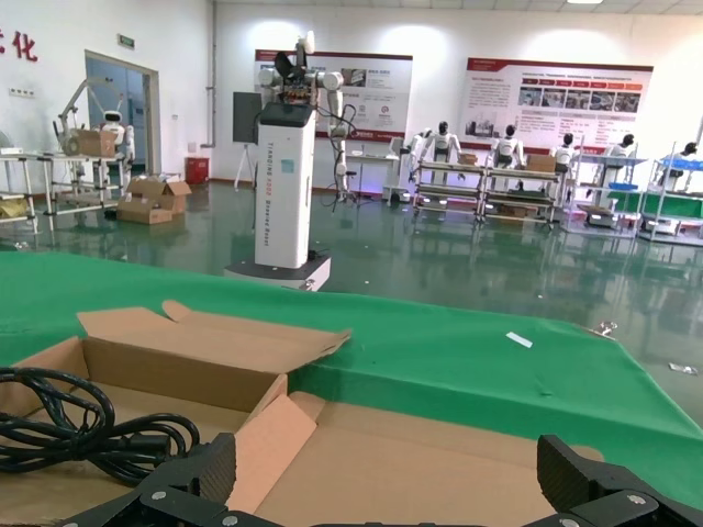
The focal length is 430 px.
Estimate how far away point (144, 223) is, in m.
4.603
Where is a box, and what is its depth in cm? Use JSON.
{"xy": [538, 164], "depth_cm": 564.9}
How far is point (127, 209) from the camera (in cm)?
468.3
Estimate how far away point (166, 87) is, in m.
6.120
